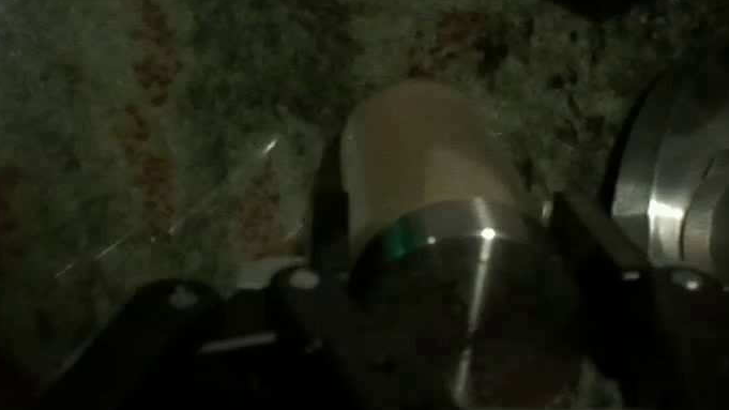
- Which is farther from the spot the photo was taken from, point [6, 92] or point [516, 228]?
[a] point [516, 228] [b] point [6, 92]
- b
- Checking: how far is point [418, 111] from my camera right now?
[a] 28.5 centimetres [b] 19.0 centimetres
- b
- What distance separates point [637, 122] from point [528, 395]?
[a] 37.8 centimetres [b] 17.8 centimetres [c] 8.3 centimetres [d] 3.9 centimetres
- b
